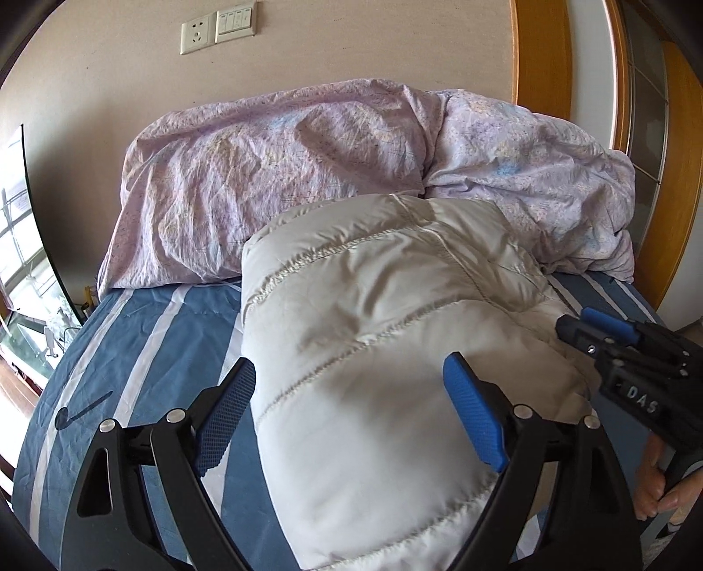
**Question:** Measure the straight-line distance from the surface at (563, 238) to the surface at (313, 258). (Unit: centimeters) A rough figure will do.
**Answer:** Approx. 45 cm

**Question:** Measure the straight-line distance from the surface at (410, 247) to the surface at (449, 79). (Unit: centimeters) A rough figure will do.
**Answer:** Approx. 44 cm

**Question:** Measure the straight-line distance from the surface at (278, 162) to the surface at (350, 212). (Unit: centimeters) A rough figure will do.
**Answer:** Approx. 19 cm

